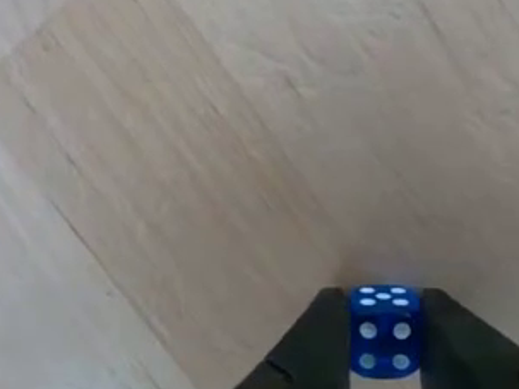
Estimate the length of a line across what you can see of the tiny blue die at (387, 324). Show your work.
Actual size ~ 1.7 cm
Endpoints: (387, 285), (387, 377)
Size in the image = 377 - 285 = 92 px
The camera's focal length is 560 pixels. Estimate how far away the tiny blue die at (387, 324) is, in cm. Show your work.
Depth = focal length * actual size / size in the image = 560 * 1.7 / 92 = 10.3 cm
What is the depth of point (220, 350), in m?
0.12
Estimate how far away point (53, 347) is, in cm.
11.9
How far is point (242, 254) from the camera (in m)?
0.11
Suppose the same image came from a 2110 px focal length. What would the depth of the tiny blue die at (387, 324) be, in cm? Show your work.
Depth = focal length * actual size / size in the image = 2110 * 1.7 / 92 = 39.0 cm
